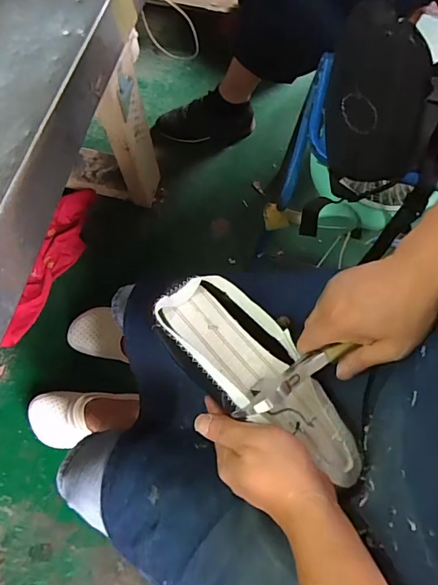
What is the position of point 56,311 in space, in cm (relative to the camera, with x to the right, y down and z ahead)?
(-39.4, 4.2, 103.0)

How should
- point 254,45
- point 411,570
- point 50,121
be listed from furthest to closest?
point 254,45
point 50,121
point 411,570

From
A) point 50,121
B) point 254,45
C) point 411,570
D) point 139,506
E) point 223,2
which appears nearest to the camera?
point 411,570

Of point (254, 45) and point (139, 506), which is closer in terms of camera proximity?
point (139, 506)

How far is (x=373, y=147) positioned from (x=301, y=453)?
42.1 cm

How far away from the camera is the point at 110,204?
1066mm

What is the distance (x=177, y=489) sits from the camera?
1.384ft

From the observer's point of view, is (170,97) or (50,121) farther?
(170,97)

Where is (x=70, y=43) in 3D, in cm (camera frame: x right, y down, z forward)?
(-13.8, -23.0, 37.7)

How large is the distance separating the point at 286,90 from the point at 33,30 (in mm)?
918

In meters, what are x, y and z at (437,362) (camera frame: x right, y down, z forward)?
(0.158, 0.050, 0.313)

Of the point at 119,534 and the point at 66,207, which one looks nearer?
the point at 119,534

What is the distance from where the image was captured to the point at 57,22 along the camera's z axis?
1.258 ft

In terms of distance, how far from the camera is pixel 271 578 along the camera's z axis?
1.199ft

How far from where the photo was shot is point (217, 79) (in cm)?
126.0

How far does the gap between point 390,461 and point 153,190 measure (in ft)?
2.895

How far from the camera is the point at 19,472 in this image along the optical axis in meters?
0.934

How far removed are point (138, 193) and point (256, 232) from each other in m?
0.310

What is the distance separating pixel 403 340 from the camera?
1.122ft

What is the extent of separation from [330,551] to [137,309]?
31.6cm

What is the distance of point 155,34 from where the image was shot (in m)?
1.299

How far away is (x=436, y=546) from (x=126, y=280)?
913 millimetres

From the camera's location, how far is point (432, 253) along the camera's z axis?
1.085 ft
